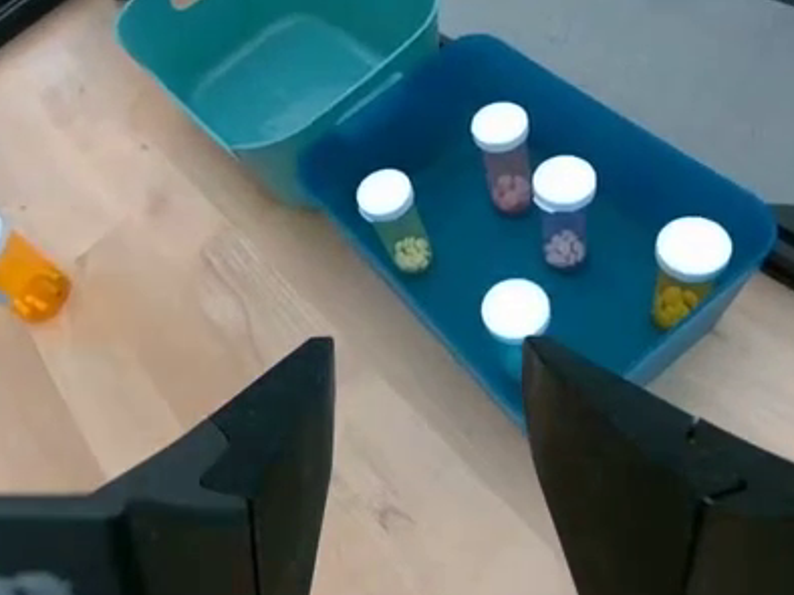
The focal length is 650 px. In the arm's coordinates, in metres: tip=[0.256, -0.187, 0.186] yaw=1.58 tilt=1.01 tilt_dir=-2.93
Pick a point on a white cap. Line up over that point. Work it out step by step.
White cap: pixel (694, 243)
Going straight down, the gripper lands at: (532, 563)
Error right in the picture ~ 0.081 m
Error up in the picture ~ 0.097 m
Picture right, in the arm's axes = (cos(yaw), sin(yaw)) = (cos(1.58), sin(1.58)) = (-0.009, 1.000)
Picture up, in the arm's axes = (-sin(yaw), cos(yaw)) = (-1.000, -0.009)
Move = error right * picture right + error up * picture up = 0.081 * (-0.009, 1.000) + 0.097 * (-1.000, -0.009) = (-0.098, 0.080) m
Goal = tip + move = (0.256, -0.187) + (-0.098, 0.080) = (0.158, -0.107) m
Distance to move = sqrt((-0.098)**2 + 0.080**2) = 0.127 m
Lined up before moving (within 0.02 m)? 0.127 >= 0.02, so no
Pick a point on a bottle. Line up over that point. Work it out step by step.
Bottle: pixel (385, 192)
Going straight down, the gripper lands at: (532, 563)
Error right in the picture ~ -0.040 m
Error up in the picture ~ 0.149 m
Picture right, in the arm's axes = (cos(yaw), sin(yaw)) = (cos(1.58), sin(1.58)) = (-0.009, 1.000)
Picture up, in the arm's axes = (-sin(yaw), cos(yaw)) = (-1.000, -0.009)
Move = error right * picture right + error up * picture up = -0.040 * (-0.009, 1.000) + 0.149 * (-1.000, -0.009) = (-0.149, -0.041) m
Goal = tip + move = (0.256, -0.187) + (-0.149, -0.041) = (0.107, -0.228) m
Distance to move = sqrt((-0.149)**2 + (-0.041)**2) = 0.155 m
Lined up before moving (within 0.02 m)? 0.155 >= 0.02, so no
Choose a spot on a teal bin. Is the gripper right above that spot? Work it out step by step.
Teal bin: pixel (283, 25)
Going straight down, the gripper lands at: (532, 563)
Error right in the picture ~ -0.130 m
Error up in the picture ~ 0.377 m
Picture right, in the arm's axes = (cos(yaw), sin(yaw)) = (cos(1.58), sin(1.58)) = (-0.009, 1.000)
Picture up, in the arm's axes = (-sin(yaw), cos(yaw)) = (-1.000, -0.009)
Move = error right * picture right + error up * picture up = -0.130 * (-0.009, 1.000) + 0.377 * (-1.000, -0.009) = (-0.376, -0.133) m
Goal = tip + move = (0.256, -0.187) + (-0.376, -0.133) = (-0.120, -0.320) m
Distance to move = sqrt((-0.376)**2 + (-0.133)**2) = 0.399 m
Lined up (within 0.02 m)? 0.399 >= 0.02, so no
